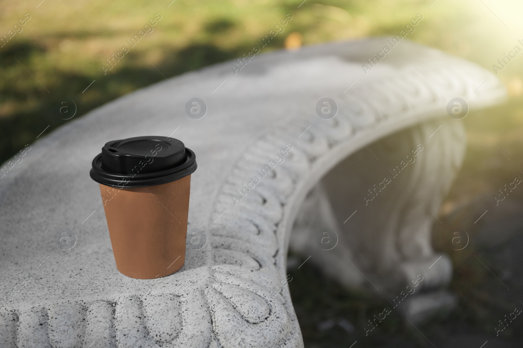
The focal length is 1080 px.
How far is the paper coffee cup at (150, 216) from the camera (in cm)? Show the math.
Opposite edges: (142, 136), (142, 279)
Real size ≈ 12.5 cm
Size in the image = 279 - 136 = 143 px
Distance from the camera = focal length * real size / size in the image = 1080 * 12.5 / 143 = 94.4 cm
